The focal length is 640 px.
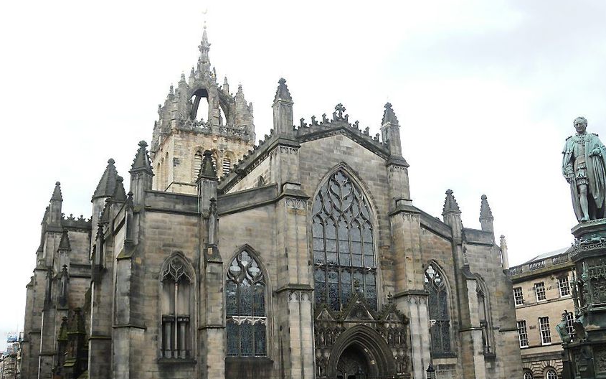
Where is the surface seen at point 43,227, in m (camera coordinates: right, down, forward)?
(-17.56, 2.54, 44.24)

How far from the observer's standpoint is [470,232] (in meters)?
34.3

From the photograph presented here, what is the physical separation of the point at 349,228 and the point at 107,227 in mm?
11775

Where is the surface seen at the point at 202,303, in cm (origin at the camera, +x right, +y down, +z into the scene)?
(-402, 455, 2608)

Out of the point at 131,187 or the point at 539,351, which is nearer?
the point at 131,187

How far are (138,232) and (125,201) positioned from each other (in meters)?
3.24

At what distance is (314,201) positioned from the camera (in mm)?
30468

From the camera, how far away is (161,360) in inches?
987

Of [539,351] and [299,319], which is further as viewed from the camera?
[539,351]

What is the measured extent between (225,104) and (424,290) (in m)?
28.9

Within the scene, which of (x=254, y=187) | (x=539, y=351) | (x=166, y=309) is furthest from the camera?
(x=539, y=351)

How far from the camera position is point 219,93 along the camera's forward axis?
53214mm

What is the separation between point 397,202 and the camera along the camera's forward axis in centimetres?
3192

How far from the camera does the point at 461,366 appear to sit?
103ft

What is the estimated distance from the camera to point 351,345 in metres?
29.0

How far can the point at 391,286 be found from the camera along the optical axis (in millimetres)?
30999

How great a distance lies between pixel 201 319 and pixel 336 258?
7.41 meters

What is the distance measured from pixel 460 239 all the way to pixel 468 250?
1.36 meters

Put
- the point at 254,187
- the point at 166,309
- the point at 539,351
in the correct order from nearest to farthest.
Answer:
the point at 166,309 < the point at 254,187 < the point at 539,351

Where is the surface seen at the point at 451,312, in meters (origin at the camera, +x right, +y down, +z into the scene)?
(7.44, 6.17, 32.23)

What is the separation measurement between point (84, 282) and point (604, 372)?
1216 inches

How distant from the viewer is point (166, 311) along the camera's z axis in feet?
84.7

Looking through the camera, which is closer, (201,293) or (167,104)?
(201,293)
